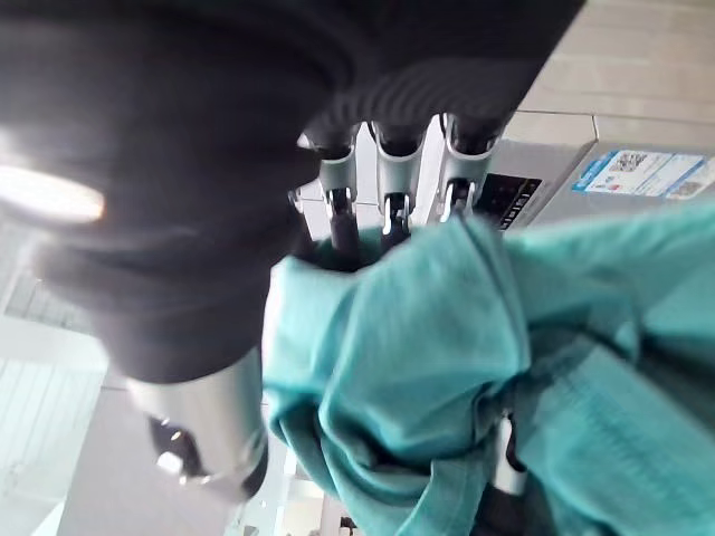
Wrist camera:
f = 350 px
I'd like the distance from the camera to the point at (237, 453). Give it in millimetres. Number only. 147
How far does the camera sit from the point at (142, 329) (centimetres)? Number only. 9.1
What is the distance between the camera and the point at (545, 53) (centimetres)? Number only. 8.6
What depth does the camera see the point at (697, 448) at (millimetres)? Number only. 110
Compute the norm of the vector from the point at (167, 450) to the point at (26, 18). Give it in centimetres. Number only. 14.4
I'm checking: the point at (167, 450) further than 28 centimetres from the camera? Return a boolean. false
